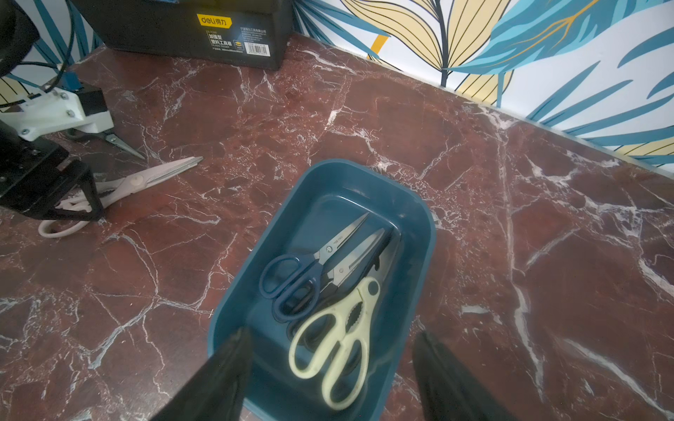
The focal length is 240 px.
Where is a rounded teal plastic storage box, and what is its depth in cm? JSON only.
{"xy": [357, 171], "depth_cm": 29.6}
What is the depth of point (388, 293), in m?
0.288
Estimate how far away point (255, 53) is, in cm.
41.5
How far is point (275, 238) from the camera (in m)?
0.268
